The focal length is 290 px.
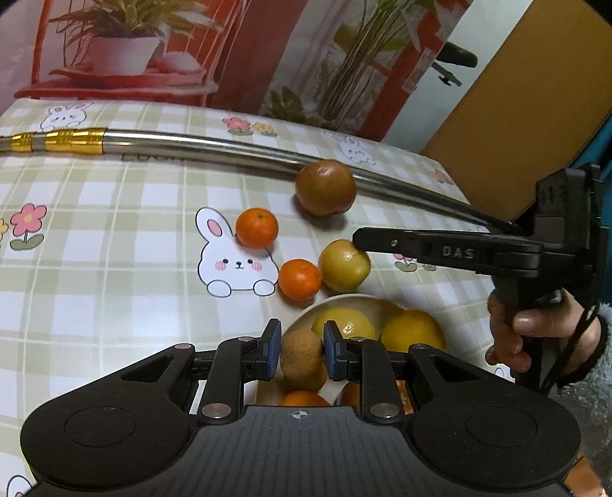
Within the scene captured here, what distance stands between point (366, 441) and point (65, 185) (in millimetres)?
288

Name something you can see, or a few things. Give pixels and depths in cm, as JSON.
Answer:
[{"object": "big brown fruit", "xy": [325, 187], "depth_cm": 25.9}, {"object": "tabletop", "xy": [96, 268], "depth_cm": 16.8}, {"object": "pale bowl", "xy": [306, 312], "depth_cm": 19.3}, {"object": "long metal rod", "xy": [191, 147], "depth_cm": 25.6}, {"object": "yellow-green fruit", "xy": [344, 266], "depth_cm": 21.9}, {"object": "small tangerine", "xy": [299, 279], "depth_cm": 21.4}]

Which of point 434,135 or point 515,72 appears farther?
point 434,135

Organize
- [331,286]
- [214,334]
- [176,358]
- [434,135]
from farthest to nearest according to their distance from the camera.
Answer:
1. [434,135]
2. [331,286]
3. [214,334]
4. [176,358]

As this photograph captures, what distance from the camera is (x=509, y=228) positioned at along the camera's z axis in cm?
54.1

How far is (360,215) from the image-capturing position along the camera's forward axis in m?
0.330

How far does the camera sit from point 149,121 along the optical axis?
0.285 metres

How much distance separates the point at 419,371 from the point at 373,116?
2.381 ft

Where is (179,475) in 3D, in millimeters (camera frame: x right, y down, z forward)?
(-23, 40, 38)

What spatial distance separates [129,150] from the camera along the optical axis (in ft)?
0.759

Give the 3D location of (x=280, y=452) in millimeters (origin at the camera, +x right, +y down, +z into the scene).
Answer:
(-5, 39, 47)

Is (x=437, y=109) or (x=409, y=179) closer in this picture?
(x=409, y=179)

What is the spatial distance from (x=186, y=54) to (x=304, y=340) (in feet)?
1.745

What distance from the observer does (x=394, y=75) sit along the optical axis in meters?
0.567

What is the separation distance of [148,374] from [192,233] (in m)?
0.162

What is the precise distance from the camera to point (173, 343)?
0.547 ft

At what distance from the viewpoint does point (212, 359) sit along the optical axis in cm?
9.3

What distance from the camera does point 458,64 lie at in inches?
26.50
